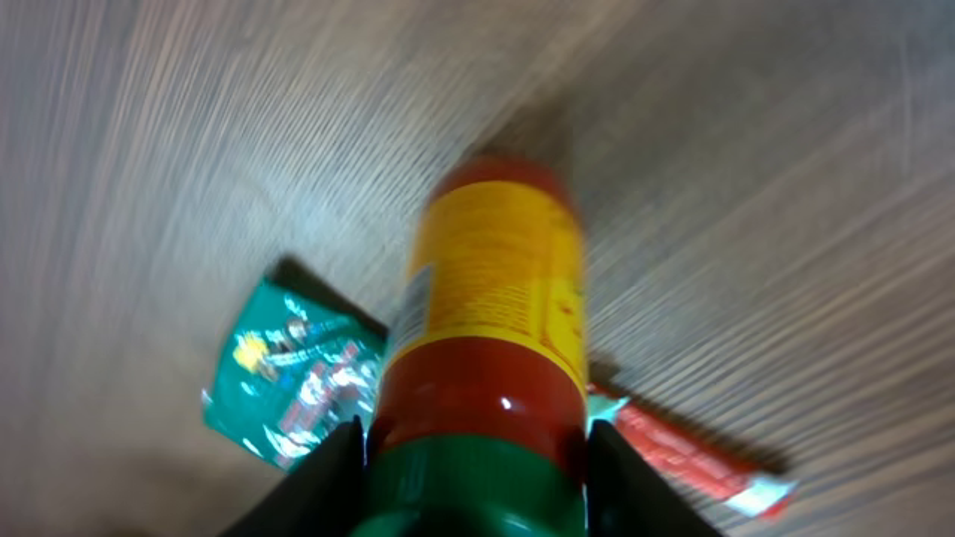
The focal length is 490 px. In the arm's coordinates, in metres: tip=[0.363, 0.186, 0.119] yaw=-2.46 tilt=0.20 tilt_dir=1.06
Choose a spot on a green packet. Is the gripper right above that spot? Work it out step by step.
Green packet: pixel (300, 360)
Where the gripper would land: (531, 202)
Offset right in the image ≈ -0.117 m
Offset up in the image ≈ -0.093 m
Image right, in the arm's axes = (cos(yaw), sin(yaw)) = (cos(-2.46), sin(-2.46)) = (-0.777, -0.630)
Image up, in the arm's axes = (-sin(yaw), cos(yaw)) = (0.630, -0.777)
Move = offset right × image right + offset up × image up = -0.117 × (-0.777, -0.630) + (-0.093) × (0.630, -0.777) = (0.032, 0.146) m
Target = tip + move = (0.363, 0.186) + (0.032, 0.146) = (0.395, 0.332) m
Length of the move = √(0.032² + 0.146²) = 0.149 m
Lined up (within 0.02 m)? 0.149 ≥ 0.02, so no
